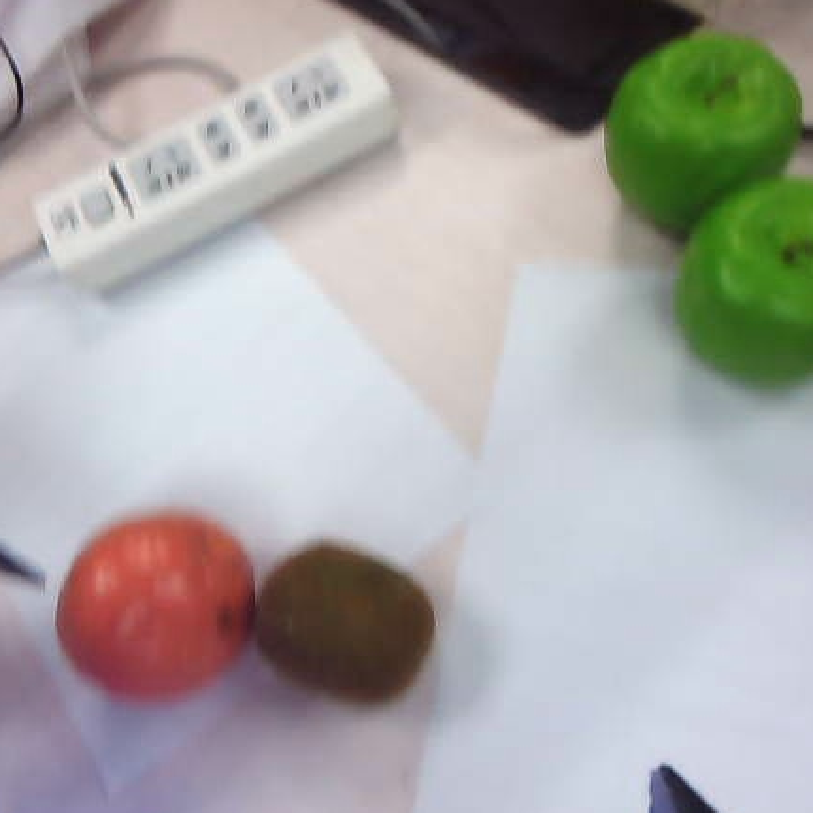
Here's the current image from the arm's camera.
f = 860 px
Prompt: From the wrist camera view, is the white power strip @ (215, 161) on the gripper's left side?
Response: yes

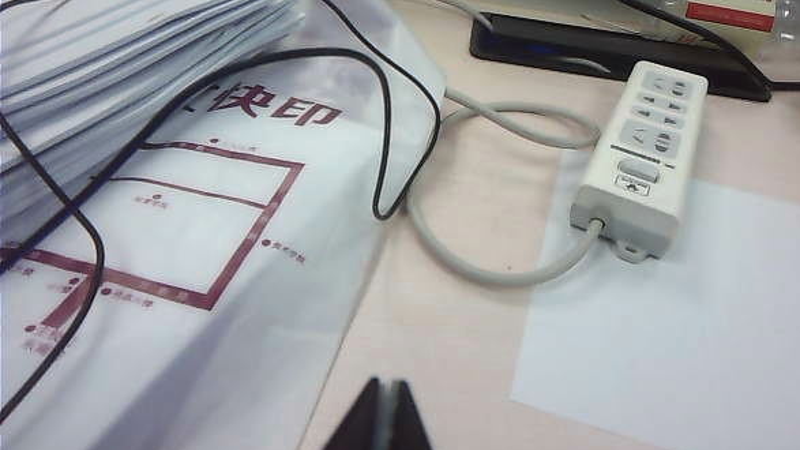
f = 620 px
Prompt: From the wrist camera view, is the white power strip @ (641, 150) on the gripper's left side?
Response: no

